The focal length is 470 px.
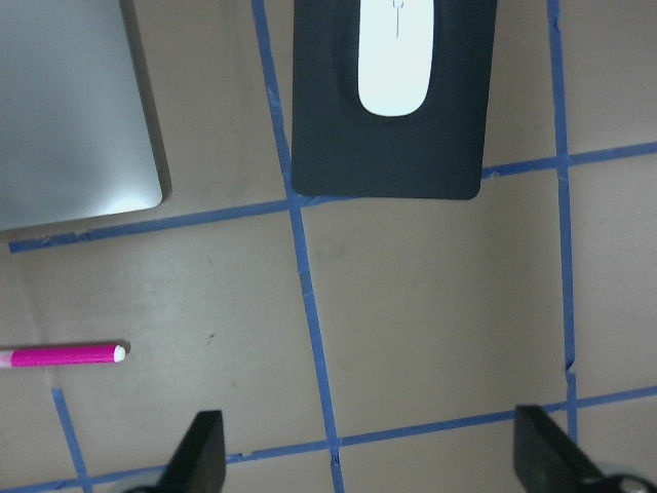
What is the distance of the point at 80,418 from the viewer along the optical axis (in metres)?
0.45

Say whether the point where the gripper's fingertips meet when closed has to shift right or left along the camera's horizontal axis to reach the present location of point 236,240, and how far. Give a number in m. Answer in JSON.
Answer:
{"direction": "left", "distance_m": 0.098}

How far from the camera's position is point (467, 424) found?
0.47 metres

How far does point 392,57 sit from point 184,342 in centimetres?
31.0

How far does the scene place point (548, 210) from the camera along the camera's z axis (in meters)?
0.43

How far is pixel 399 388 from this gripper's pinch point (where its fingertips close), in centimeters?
31.2

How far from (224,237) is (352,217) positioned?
0.12 meters

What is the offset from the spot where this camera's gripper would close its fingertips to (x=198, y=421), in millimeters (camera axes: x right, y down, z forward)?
(-50, -9, -23)

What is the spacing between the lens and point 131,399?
44.6 centimetres

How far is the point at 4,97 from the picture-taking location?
38.0 centimetres

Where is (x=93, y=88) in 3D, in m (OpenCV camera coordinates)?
(-0.195, -0.125, 0.384)

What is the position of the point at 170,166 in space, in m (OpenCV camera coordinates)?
(-0.139, -0.065, 0.404)

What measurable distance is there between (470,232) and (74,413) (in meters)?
0.41

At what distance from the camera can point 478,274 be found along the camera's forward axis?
43.7cm

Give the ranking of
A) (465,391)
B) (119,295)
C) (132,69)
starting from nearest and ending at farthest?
(132,69) < (119,295) < (465,391)

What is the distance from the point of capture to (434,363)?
17.83 inches

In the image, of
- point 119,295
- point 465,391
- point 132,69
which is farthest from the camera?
point 465,391

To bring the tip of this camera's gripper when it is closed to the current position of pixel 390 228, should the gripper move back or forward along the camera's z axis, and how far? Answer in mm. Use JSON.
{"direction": "forward", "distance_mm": 264}

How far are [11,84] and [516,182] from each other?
16.90 inches

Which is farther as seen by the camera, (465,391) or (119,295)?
(465,391)

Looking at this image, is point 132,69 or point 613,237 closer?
point 132,69

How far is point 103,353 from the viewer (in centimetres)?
42.4

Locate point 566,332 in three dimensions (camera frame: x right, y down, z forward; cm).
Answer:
(22.1, 8.5, 45.2)

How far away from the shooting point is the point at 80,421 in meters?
0.45

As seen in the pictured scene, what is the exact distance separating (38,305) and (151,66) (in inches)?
9.23

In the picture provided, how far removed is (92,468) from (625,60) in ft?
2.02

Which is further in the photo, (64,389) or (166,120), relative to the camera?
(64,389)
